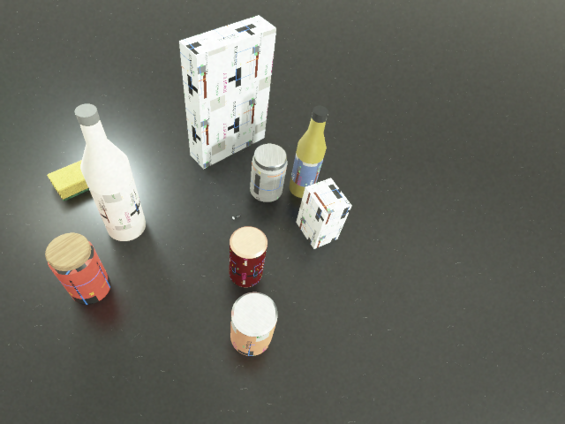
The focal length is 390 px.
Weighing the box at (322, 213) against the can at (252, 323) for camera distance, the nearer is the can.
The segment joining the spot at pixel (301, 39) and the box at (322, 213) has a length of 32.2 inches.
Measured in 3D, the distance from the can at (252, 323) to the spot at pixel (299, 240) is 10.7 inches.
The depth of the spot at pixel (207, 124) is 32.7 inches.
The spot at pixel (229, 51) is at a depth of 29.1 inches.
The spot at pixel (8, 67) sits 41.7 inches from the camera.
The range from the camera to the spot at pixel (301, 39) is 51.9 inches.
Looking through the camera, the spot at pixel (299, 240) is about 33.2 inches away.
